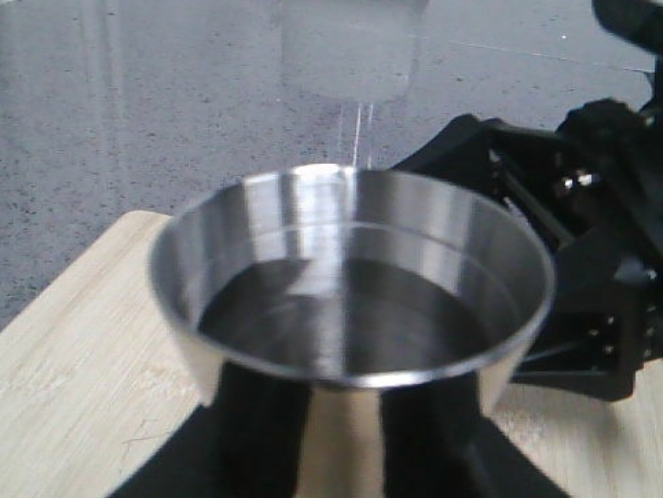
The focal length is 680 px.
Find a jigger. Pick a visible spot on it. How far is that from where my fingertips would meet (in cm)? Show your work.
Where the fingertips would meet: at (336, 412), depth ≈ 11.6 cm
Jigger: at (355, 312), depth ≈ 10.7 cm
Ahead = object depth − fingertip depth = 10.7 − 11.6 = -0.9 cm
Right of the fingertips ≈ 0.3 cm
Down from the fingertips ≈ -1.8 cm
Total distance = √(ahead² + right² + down²) = √((-0.9)² + 0.3² + (-1.8)²) = 2.0 cm
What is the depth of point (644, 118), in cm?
23.4
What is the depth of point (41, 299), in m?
0.268
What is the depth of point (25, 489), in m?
0.196
